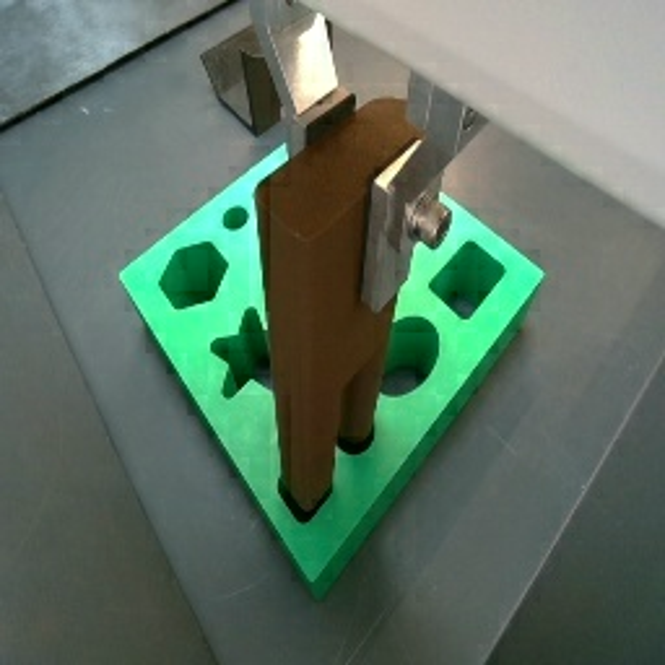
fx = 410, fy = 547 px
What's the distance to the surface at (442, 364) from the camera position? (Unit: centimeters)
approx. 27.0 centimeters
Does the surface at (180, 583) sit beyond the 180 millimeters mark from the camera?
yes
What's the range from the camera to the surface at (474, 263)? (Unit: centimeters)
approx. 32.7 centimeters
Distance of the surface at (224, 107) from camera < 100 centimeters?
yes
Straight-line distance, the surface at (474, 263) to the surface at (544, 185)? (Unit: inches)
approx. 6.0 inches
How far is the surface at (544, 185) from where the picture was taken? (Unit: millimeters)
approx. 413 millimeters
